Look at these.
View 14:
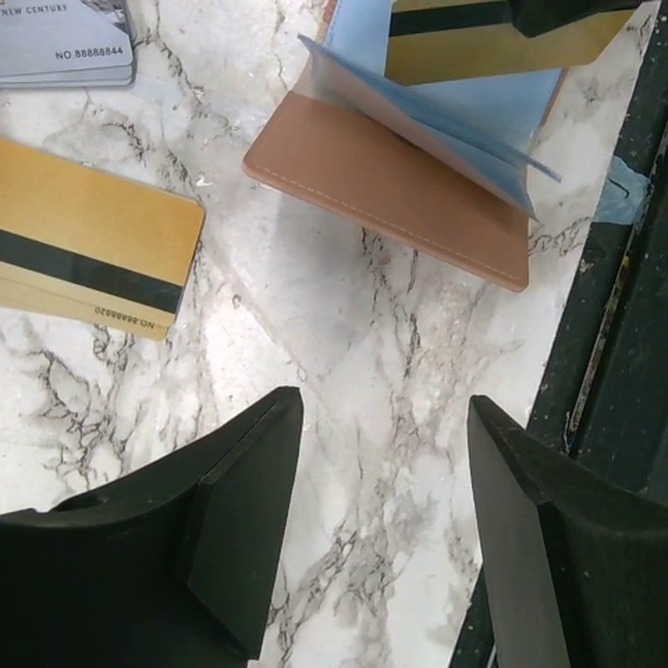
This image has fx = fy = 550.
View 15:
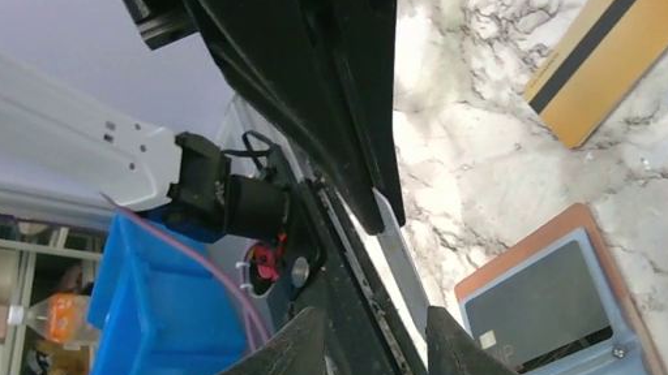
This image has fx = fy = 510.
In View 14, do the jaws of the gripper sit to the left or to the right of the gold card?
right

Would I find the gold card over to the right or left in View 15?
right

